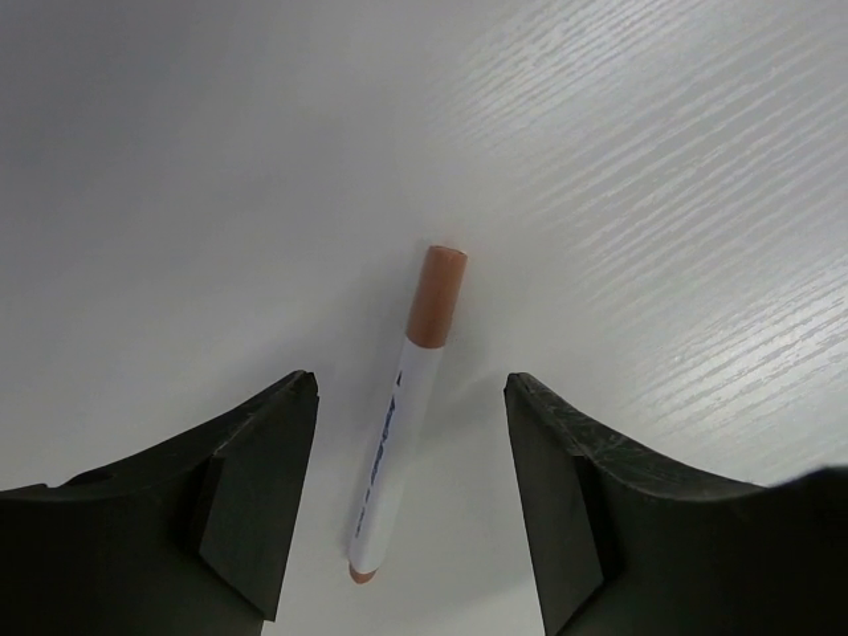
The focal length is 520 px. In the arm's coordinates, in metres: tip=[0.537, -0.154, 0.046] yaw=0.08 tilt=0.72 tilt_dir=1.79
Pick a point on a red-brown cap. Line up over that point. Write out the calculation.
Red-brown cap: pixel (436, 298)
Spot straight below the gripper: (416, 365)
Error right in the picture: about 0.007 m
Error up in the picture: about 0.023 m
Picture right, in the arm's axes = (cos(yaw), sin(yaw)) = (cos(0.08), sin(0.08)) = (0.997, 0.080)
Picture up, in the arm's axes = (-sin(yaw), cos(yaw)) = (-0.080, 0.997)
Move = error right * picture right + error up * picture up = 0.007 * (0.997, 0.080) + 0.023 * (-0.080, 0.997) = (0.005, 0.023) m
Goal = tip + move = (0.537, -0.154) + (0.005, 0.023) = (0.542, -0.131) m
Distance to move = sqrt(0.005^2 + 0.023^2) = 0.024 m
Lined up before the move (within 0.02 m)? 0.024 >= 0.02, so no
